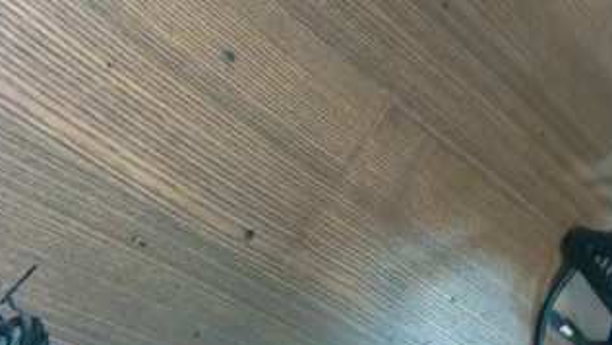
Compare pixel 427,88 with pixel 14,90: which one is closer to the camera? pixel 14,90
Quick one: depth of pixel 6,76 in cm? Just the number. 23.9
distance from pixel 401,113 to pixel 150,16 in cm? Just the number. 12.9
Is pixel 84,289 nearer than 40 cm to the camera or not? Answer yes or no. Yes.
